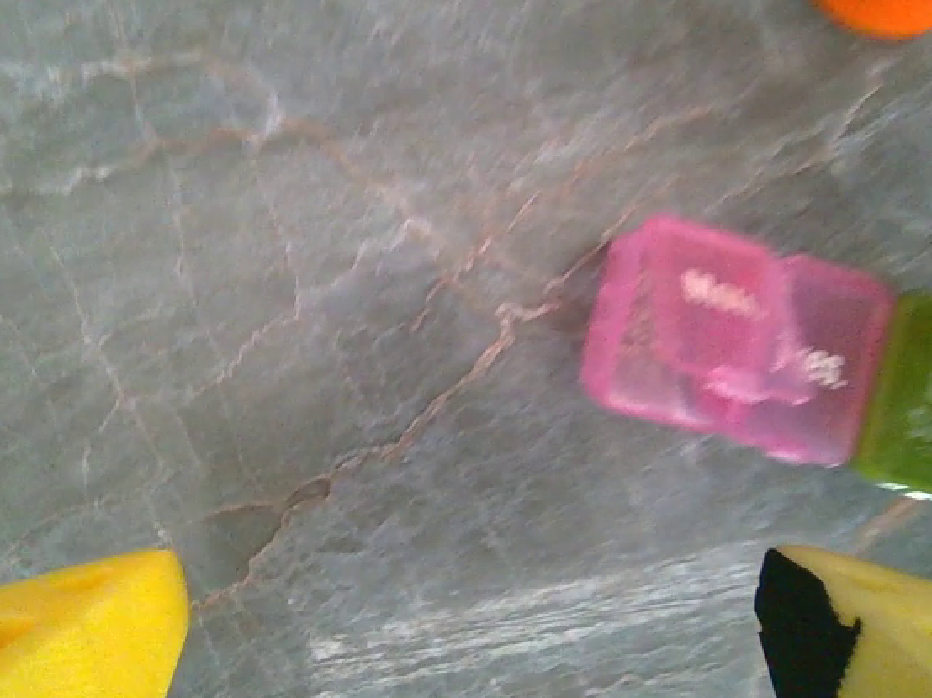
Input: Which side of the smaller green box at 910,441 would you tap to send it toward the middle of the picture, right or left?
Output: Right
Input: To centre the smaller green box at 910,441 in the shot, which way should the camera pan, right or left?
Output: Right
